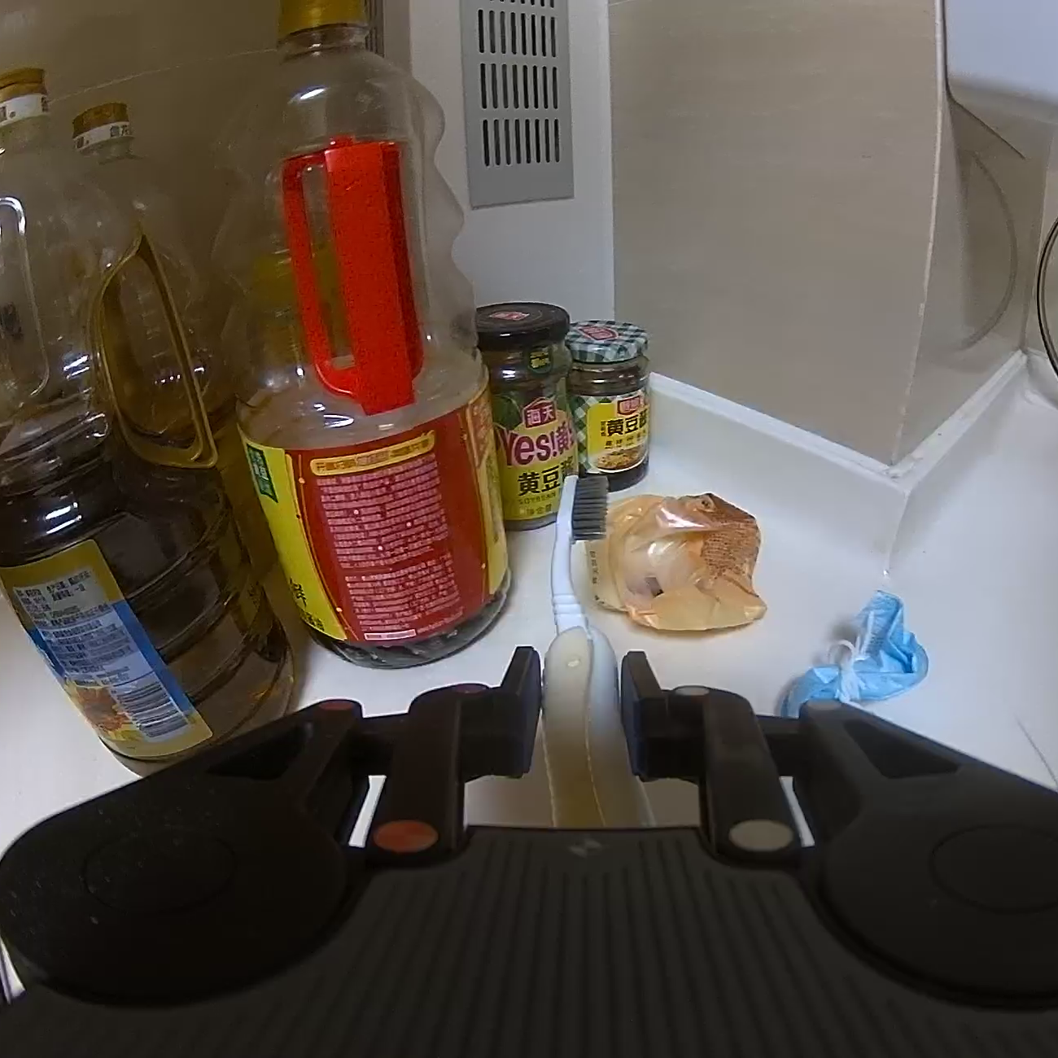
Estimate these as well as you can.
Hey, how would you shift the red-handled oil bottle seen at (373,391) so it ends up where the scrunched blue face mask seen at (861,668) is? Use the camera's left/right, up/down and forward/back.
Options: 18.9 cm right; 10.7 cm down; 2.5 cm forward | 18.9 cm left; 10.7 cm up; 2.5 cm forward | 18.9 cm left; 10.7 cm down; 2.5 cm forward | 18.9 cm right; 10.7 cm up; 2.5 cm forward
18.9 cm right; 10.7 cm down; 2.5 cm forward
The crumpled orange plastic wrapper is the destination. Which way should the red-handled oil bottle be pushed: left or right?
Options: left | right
right
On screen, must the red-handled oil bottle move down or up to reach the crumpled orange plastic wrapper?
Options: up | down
down
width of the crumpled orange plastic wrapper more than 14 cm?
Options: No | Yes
No
